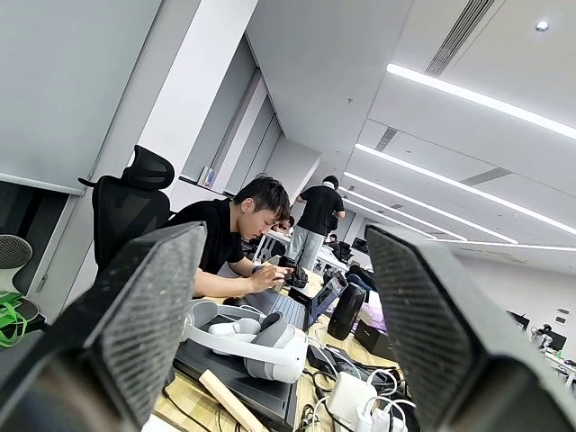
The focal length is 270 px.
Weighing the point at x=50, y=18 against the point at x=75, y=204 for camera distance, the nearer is the point at x=50, y=18.
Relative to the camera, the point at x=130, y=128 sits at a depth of 132.4cm.
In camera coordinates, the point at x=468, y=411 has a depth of 5.2cm.
